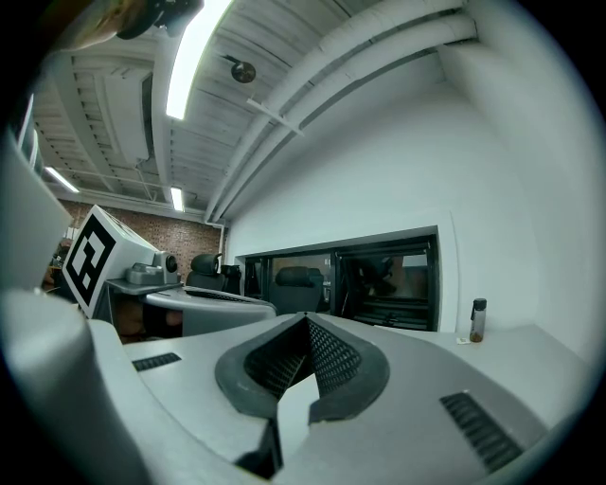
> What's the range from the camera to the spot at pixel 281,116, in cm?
101.6 cm
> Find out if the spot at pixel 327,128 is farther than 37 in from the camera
yes
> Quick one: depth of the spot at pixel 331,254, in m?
1.490 m
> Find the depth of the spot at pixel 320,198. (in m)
1.362 m
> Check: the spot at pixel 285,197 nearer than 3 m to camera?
yes
